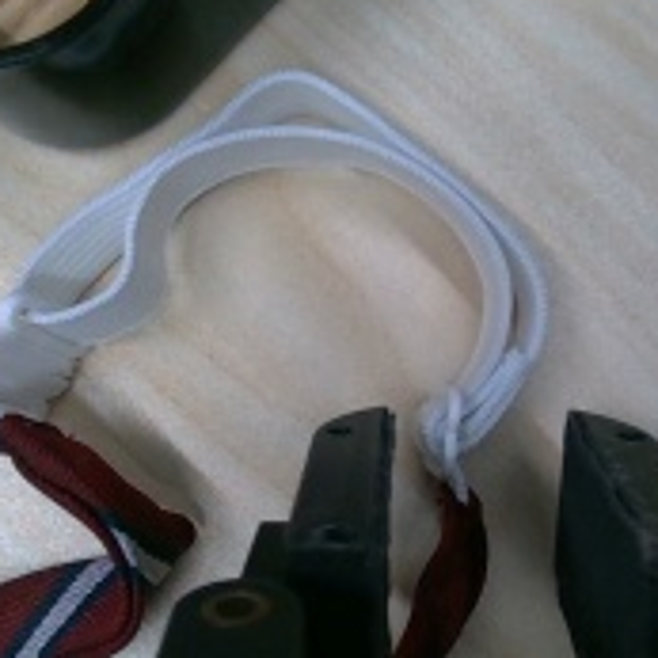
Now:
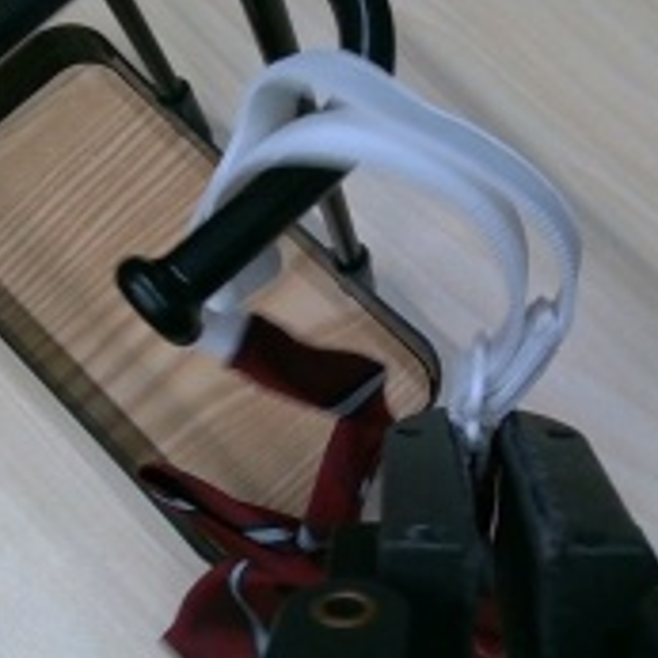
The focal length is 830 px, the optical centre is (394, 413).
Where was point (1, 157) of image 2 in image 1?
out of view
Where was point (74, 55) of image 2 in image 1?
out of view
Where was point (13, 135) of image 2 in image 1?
out of view
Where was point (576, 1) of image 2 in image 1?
out of view
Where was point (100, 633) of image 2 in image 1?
out of view
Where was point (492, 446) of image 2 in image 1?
on the gripper
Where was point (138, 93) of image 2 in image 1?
out of view
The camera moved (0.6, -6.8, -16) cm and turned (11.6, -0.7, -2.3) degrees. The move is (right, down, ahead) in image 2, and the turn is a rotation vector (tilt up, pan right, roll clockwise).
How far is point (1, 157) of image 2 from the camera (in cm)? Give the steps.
Same point in image 1: out of view, so can't triangulate
Depth by eye ≈ 30.9 cm
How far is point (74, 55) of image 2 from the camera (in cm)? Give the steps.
Same point in image 1: out of view, so can't triangulate
Depth by eye ≈ 31.2 cm
